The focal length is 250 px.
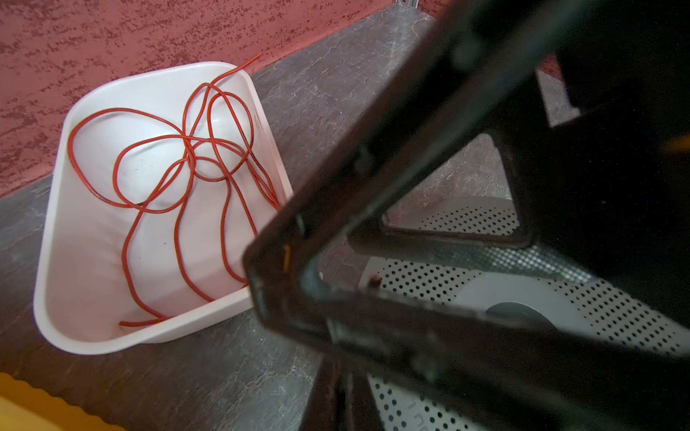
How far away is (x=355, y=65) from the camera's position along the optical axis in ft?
1.248

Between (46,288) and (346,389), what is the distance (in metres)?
0.198

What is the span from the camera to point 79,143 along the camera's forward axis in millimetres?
210

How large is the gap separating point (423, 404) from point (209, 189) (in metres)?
0.252

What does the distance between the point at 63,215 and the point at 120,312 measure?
3.04 inches

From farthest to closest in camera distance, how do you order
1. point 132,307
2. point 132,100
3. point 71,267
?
point 132,100 > point 132,307 > point 71,267

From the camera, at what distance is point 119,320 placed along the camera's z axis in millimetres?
181

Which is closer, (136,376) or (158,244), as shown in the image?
(136,376)

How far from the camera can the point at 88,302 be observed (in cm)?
16.7

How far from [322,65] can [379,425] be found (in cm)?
41.3

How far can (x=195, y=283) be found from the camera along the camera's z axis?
21.3 centimetres

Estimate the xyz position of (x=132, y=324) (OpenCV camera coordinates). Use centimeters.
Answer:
(-15.7, 7.5, 18.1)

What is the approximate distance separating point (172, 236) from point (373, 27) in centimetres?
43.7

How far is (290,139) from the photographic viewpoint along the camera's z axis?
304mm

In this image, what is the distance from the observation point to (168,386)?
0.181m

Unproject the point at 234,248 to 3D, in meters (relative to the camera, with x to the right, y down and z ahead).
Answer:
(-0.102, 0.029, 0.230)

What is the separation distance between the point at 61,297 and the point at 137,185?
0.124 m

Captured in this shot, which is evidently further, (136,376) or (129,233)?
(129,233)

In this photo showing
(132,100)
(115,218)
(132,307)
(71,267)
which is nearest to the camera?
(71,267)

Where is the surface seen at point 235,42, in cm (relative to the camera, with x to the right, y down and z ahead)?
(-15.3, -22.5, 34.6)

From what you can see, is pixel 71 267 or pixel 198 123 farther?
pixel 198 123

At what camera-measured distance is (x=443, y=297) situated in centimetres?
15.5

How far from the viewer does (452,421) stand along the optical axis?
4.98 inches
